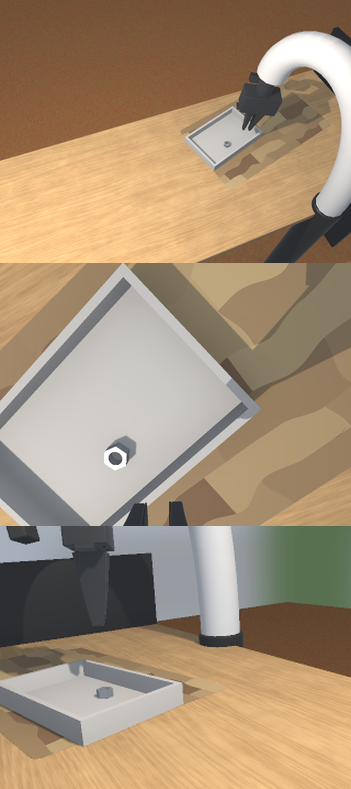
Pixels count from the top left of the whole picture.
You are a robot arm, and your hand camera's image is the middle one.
Please report the distance between the lens and the point at 61,411. 8.6 inches
Measured from the camera, is the point at 142,265 farther than the point at 56,454? Return a boolean. false
distance from the nut at 113,461 to the point at 61,411? 2.6 inches
camera to the tray at 101,407 distance pls 8.5 inches
How far away does the nut at 113,461 sit from the point where this was shot? 8.6 inches
